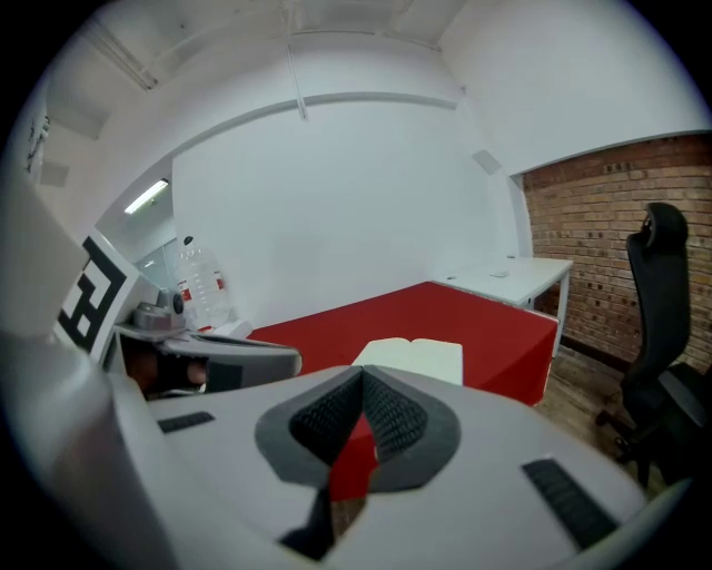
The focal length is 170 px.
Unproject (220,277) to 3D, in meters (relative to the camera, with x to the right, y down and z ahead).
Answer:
(-0.794, -0.034, 0.799)

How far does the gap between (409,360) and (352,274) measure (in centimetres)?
67.2

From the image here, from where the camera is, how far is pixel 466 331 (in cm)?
46.9

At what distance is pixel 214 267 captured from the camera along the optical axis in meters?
0.768

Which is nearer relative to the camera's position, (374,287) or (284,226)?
(284,226)

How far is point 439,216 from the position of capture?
1.051 metres

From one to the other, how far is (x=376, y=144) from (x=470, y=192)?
78.5 cm

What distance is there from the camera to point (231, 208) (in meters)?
0.815

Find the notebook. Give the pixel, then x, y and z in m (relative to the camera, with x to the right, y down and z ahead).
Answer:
[412, 357], at (0.141, 0.201, 0.422)

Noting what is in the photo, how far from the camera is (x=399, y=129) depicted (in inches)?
36.05

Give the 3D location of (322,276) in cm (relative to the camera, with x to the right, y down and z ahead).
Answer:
(-22.4, -4.2, 97.7)

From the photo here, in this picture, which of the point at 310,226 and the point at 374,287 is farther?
the point at 374,287

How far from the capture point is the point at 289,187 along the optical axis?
0.864 m

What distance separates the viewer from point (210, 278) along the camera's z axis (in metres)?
0.732

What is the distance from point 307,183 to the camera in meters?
0.879

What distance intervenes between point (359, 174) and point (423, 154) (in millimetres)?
509

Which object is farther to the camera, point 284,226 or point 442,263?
point 442,263

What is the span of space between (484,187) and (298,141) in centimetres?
143.3
